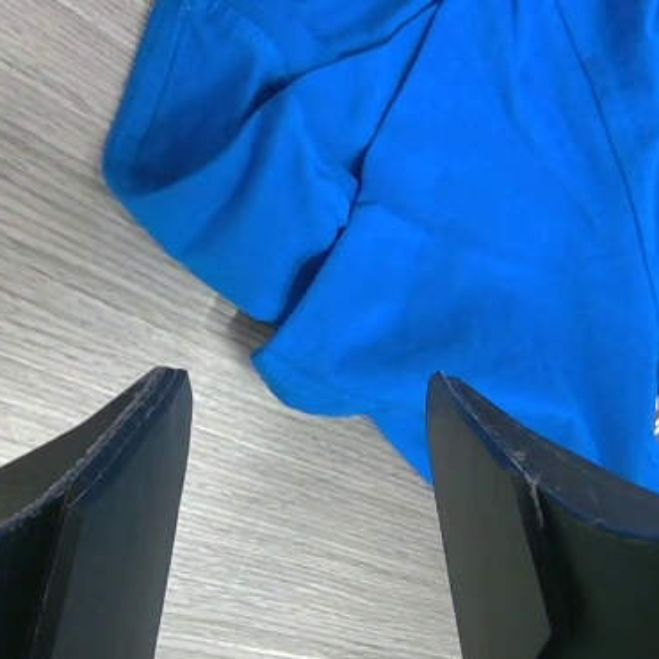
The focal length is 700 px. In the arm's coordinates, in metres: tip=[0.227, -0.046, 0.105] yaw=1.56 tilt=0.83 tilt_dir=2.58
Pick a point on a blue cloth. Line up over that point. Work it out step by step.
Blue cloth: at (465, 173)
Spot straight below the gripper: (165, 308)
Offset right in the picture ≈ 0.111 m
Offset up in the picture ≈ 0.043 m
Picture right, in the arm's axes = (cos(yaw), sin(yaw)) = (cos(1.56), sin(1.56)) = (0.011, 1.000)
Picture up, in the arm's axes = (-sin(yaw), cos(yaw)) = (-1.000, 0.011)
Move = offset right * picture right + offset up * picture up = 0.111 * (0.011, 1.000) + 0.043 * (-1.000, 0.011) = (-0.042, 0.111) m
Goal = tip + move = (0.227, -0.046) + (-0.042, 0.111) = (0.185, 0.065) m
Distance to move = sqrt((-0.042)^2 + 0.111^2) = 0.119 m
Lined up before moving (within 0.02 m)? 0.119 >= 0.02, so no
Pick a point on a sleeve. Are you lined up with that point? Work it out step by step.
Sleeve: at (216, 161)
Spot straight below the gripper: (165, 308)
Offset right in the picture ≈ 0.010 m
Offset up in the picture ≈ 0.047 m
Picture right, in the arm's axes = (cos(yaw), sin(yaw)) = (cos(1.56), sin(1.56)) = (0.011, 1.000)
Picture up, in the arm's axes = (-sin(yaw), cos(yaw)) = (-1.000, 0.011)
Move = offset right * picture right + offset up * picture up = 0.010 * (0.011, 1.000) + 0.047 * (-1.000, 0.011) = (-0.047, 0.011) m
Goal = tip + move = (0.227, -0.046) + (-0.047, 0.011) = (0.180, -0.035) m
Distance to move = sqrt((-0.047)^2 + 0.011^2) = 0.048 m
Lined up (within 0.02 m)? 0.048 >= 0.02, so no
